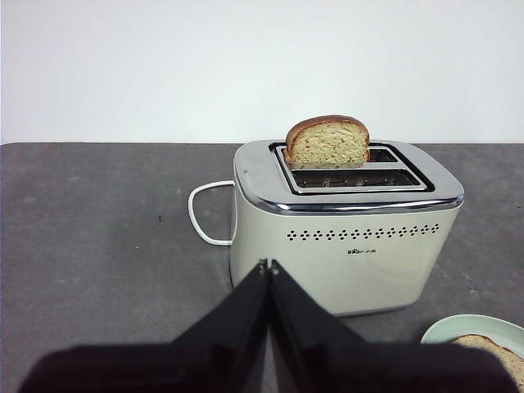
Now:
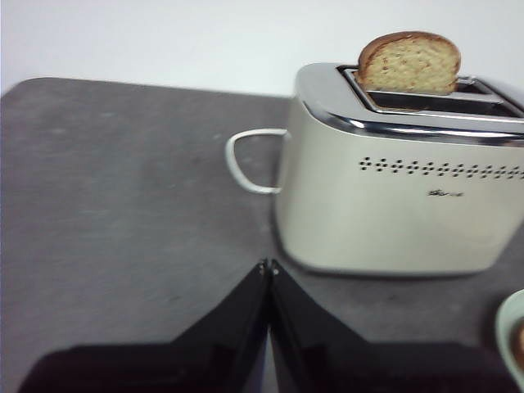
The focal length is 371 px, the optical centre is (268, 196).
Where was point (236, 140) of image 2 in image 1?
[195, 194]
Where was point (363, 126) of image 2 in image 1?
[287, 208]
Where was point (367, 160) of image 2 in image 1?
[292, 232]
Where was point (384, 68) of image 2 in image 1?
[306, 147]
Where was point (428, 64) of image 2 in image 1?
[342, 141]
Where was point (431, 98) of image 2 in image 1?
[346, 171]
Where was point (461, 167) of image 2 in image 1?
[369, 231]
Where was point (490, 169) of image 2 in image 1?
[393, 230]
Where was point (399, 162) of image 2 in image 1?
[318, 232]
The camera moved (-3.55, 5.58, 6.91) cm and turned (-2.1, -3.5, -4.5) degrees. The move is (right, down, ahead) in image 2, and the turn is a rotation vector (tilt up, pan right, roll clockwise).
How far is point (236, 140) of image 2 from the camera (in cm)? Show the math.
Same point in image 1: (195, 194)
Lens distortion: small
Corrected for the turn = (195, 194) rotated by (2.1, 3.5, 4.5) degrees = (219, 176)
Parallax in y = 176 − 140 = 36 px
Pixels from centre = 176 − 196 = -20 px
Depth = (focal length × move down − pixels from centre × move ahead) ÷ parallax = (371 × 5.58 − (-20) × 6.91) ÷ 36 = (2070.18 − (-138.2)) ÷ 36 = 2208.38 ÷ 36 = 61.3 cm
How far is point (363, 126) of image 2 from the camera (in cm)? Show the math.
Same point in image 1: (287, 208)
Lens distortion: small
Corrected for the turn = (287, 208) rotated by (2.1, 3.5, 4.5) degrees = (309, 197)
Parallax in y = 197 − 126 = 71 px
Pixels from centre = 197 − 196 = 1 px
Depth = (focal length × move down − pixels from centre × move ahead) ÷ parallax = (371 × 5.58 − 1 × 6.91) ÷ 71 = (2070.18 − 6.91) ÷ 71 = 2063.27 ÷ 71 = 29.1 cm
